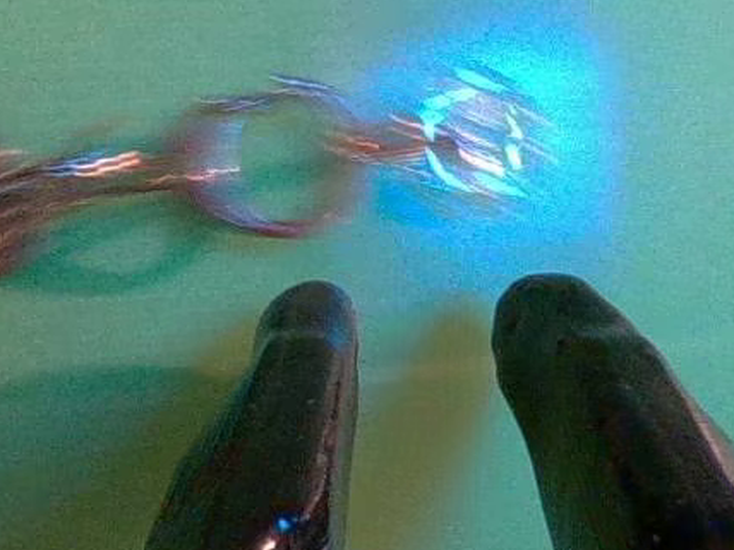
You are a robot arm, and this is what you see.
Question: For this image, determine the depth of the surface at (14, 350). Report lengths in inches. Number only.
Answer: 4.2

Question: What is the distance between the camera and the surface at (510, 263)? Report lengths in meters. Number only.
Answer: 0.122

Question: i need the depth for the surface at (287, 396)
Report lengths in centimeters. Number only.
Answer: 7.4

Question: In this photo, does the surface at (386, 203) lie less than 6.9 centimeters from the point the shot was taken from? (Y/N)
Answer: N

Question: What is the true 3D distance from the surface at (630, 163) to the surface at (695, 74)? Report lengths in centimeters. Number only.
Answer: 2.3

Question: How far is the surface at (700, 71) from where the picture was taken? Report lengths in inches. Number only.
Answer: 5.2

